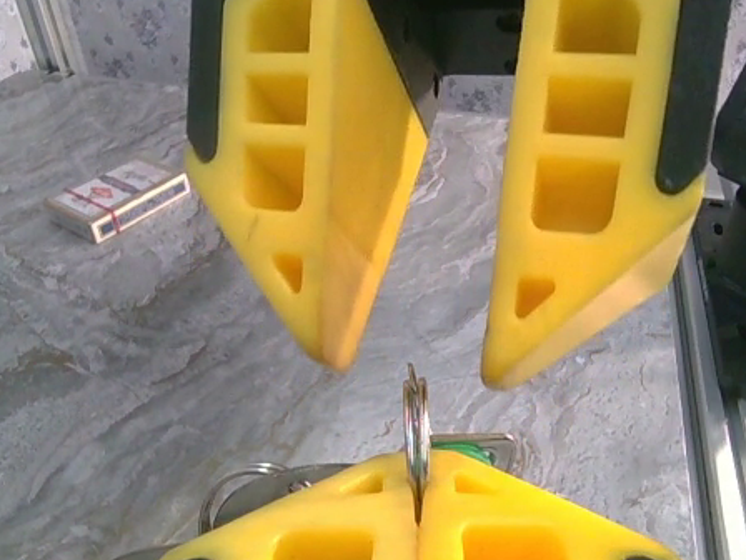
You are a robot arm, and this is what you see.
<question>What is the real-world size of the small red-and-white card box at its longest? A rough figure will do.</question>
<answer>approximately 3 in</answer>
